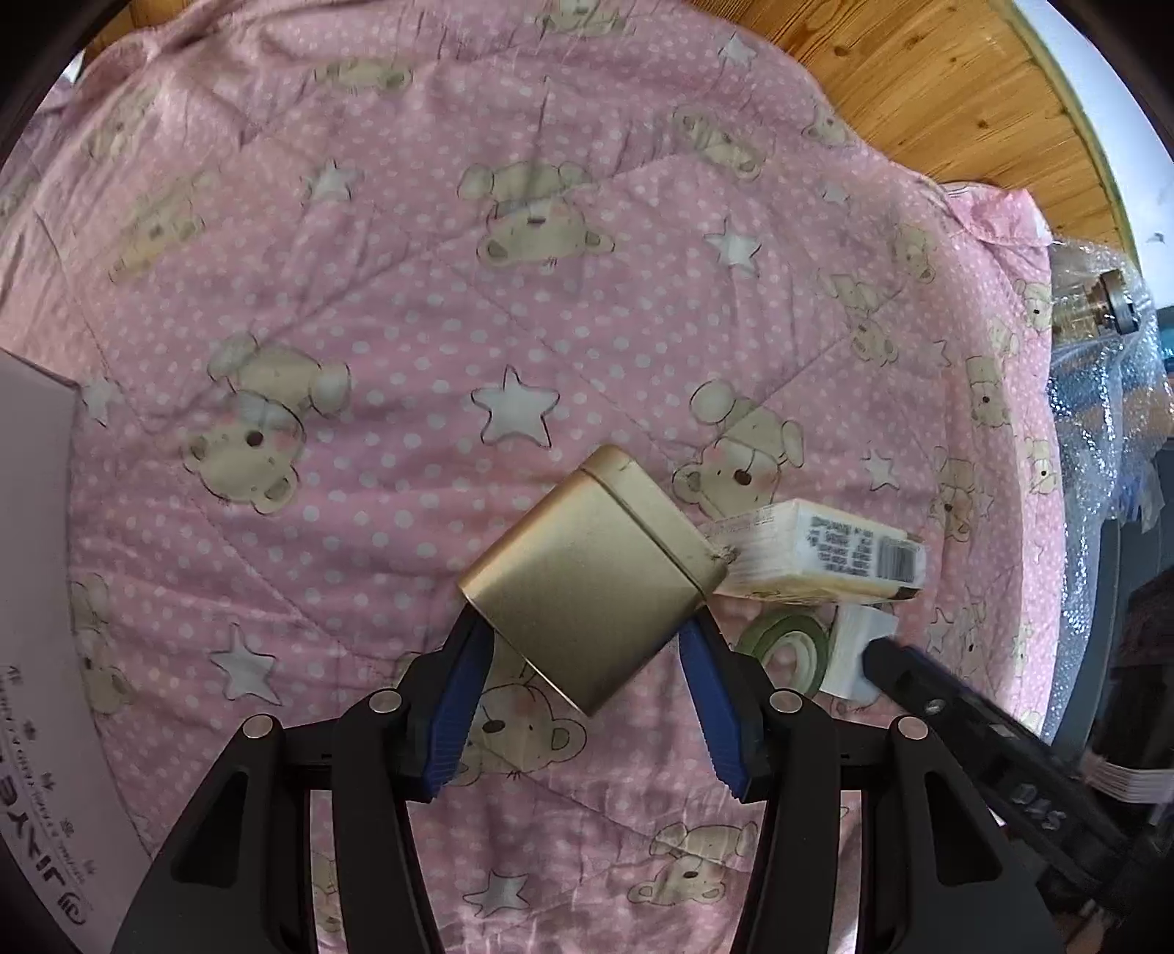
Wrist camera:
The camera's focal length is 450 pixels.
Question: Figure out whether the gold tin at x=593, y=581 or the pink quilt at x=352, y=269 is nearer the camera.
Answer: gold tin

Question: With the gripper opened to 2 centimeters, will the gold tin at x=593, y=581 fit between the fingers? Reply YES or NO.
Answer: NO

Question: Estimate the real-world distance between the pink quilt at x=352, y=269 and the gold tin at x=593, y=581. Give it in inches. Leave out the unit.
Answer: 5.2

